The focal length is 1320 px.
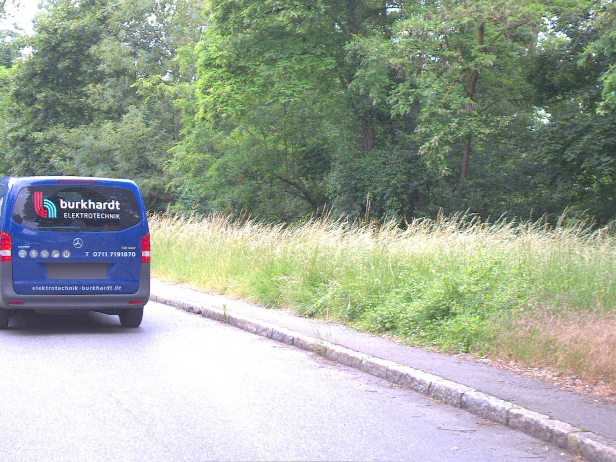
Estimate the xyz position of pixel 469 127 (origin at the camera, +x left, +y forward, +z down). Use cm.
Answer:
(-397, 3239, -253)

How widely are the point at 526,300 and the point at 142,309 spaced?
451 cm

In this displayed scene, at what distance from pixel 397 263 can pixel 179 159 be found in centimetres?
2750

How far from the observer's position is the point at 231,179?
36.4 m

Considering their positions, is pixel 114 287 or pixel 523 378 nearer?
pixel 523 378

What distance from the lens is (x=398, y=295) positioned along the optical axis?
646 inches

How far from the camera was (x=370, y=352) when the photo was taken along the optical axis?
13.3 m

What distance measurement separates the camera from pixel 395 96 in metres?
32.0

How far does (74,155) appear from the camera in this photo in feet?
149

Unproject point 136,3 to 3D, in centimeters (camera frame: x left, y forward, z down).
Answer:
(580, 4443, -764)

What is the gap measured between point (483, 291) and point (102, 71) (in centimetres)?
3322

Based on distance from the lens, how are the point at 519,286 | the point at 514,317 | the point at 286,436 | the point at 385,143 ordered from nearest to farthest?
the point at 286,436 → the point at 514,317 → the point at 519,286 → the point at 385,143

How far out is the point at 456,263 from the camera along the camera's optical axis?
47.6 feet

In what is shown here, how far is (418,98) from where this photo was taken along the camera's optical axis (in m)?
34.0

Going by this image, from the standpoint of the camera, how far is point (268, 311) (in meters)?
18.8

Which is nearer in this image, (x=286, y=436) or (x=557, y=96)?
(x=286, y=436)

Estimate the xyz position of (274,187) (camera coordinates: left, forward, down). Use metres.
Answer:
(1.09, 42.57, -1.40)

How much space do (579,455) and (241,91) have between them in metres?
23.3

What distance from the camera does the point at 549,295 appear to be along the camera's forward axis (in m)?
13.6

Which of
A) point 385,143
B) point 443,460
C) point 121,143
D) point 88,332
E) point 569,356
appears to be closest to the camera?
point 443,460

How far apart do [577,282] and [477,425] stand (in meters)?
4.47

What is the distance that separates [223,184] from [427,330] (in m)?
23.4

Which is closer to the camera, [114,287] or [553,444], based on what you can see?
[553,444]
